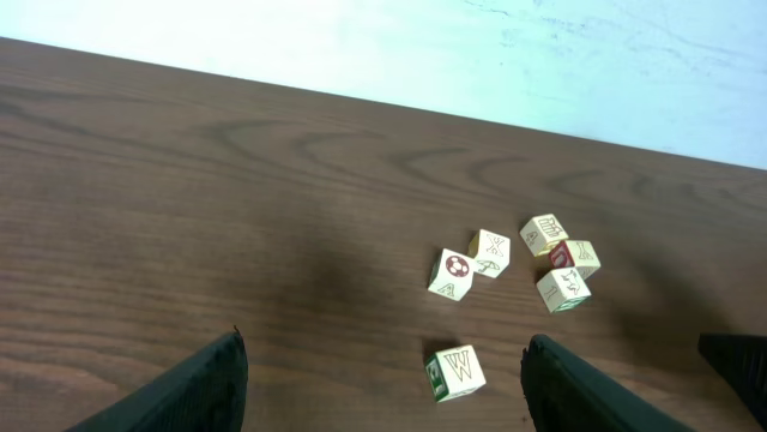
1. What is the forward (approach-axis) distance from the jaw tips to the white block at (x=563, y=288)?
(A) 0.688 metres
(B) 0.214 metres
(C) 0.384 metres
B
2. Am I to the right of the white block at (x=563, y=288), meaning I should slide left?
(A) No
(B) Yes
A
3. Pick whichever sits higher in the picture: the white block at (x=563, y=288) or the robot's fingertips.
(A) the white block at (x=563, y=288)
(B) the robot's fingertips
A
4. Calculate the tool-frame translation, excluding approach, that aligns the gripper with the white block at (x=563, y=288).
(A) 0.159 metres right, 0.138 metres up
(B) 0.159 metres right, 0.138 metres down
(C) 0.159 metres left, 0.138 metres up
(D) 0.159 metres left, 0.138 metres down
B
